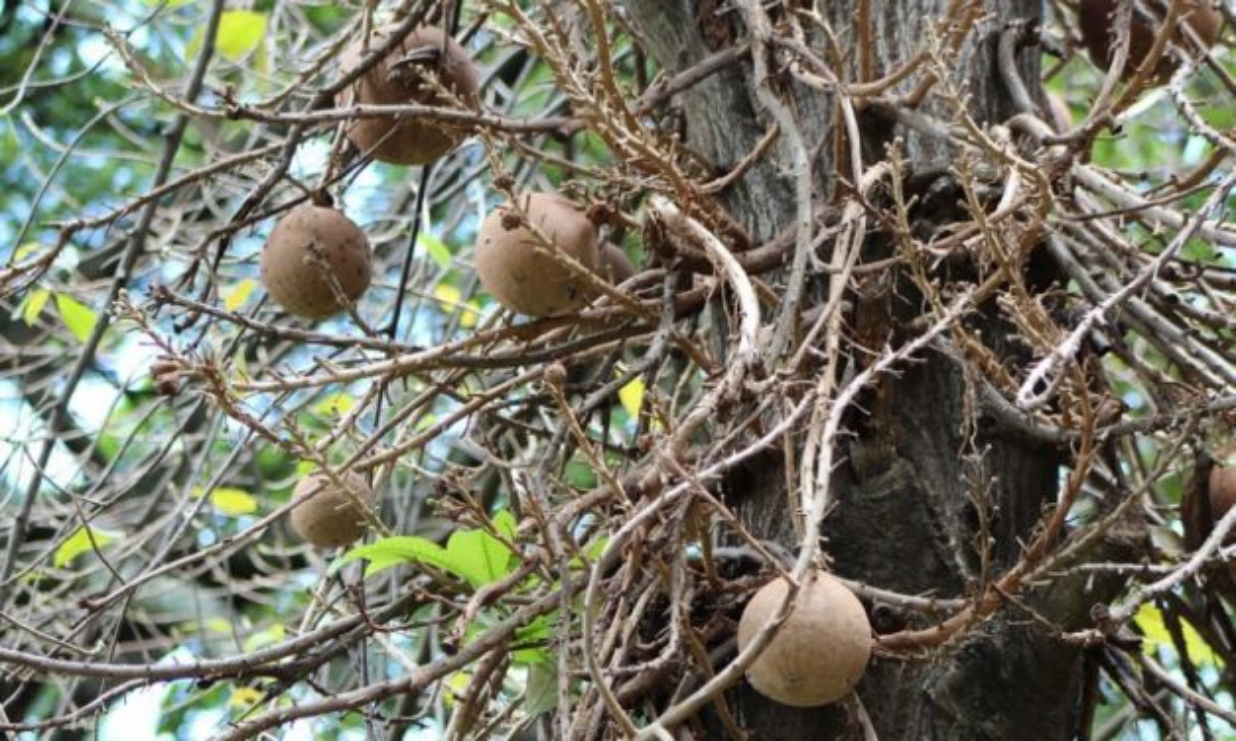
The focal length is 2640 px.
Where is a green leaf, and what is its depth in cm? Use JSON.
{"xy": [450, 558], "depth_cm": 330.5}
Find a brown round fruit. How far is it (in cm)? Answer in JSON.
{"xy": [409, 91], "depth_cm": 349.5}
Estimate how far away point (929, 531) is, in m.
3.290
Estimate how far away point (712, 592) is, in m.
3.158
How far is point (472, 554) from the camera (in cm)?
330.2
